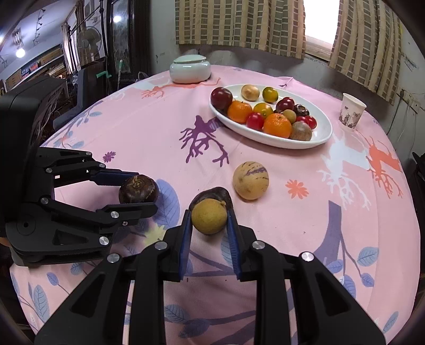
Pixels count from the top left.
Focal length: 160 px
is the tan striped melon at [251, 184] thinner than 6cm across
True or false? True
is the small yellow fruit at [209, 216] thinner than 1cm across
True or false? False
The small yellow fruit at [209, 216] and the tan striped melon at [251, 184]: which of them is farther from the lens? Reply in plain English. In terms of distance to the camera, between the small yellow fruit at [209, 216] and the tan striped melon at [251, 184] the larger belongs to the tan striped melon.
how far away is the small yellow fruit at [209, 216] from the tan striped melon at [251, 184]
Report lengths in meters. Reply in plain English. Between the tan striped melon at [251, 184] and the small yellow fruit at [209, 216], the distance is 0.071m.
